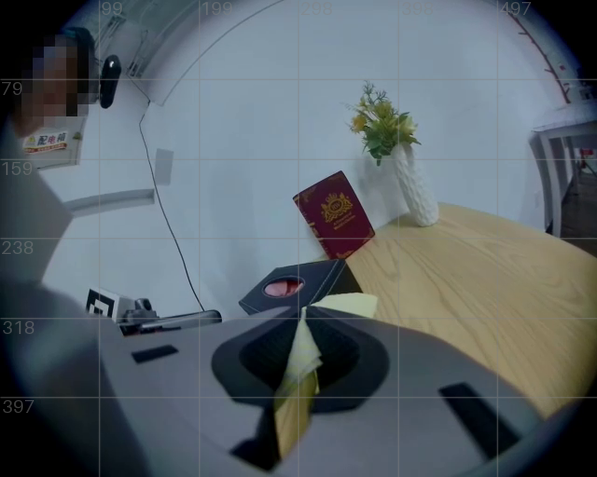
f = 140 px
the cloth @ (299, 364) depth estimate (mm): 84
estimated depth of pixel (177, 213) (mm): 612
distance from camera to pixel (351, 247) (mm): 388
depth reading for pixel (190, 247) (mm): 618
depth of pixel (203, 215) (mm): 590
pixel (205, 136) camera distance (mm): 485
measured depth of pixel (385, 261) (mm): 276
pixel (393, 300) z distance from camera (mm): 184
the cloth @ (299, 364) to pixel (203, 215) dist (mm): 722
